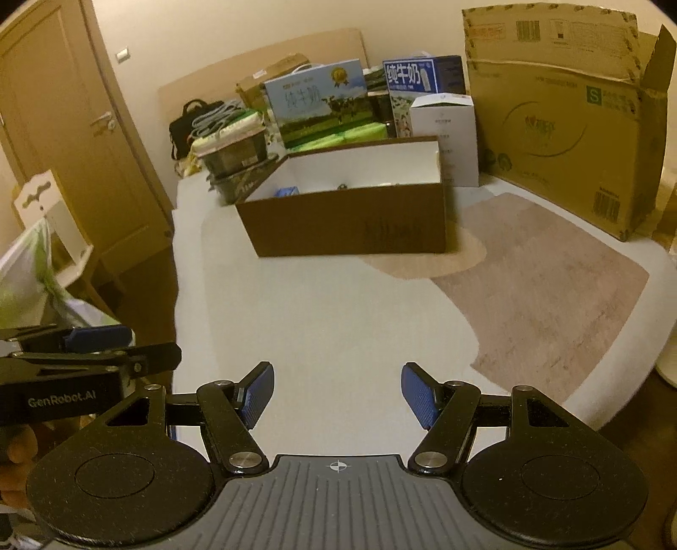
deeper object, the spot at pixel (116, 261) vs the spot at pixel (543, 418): The spot at pixel (116, 261)
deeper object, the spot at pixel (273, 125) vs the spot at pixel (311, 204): The spot at pixel (273, 125)
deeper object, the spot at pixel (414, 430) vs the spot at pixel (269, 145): The spot at pixel (269, 145)
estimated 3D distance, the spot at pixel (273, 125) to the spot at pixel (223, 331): 610 mm
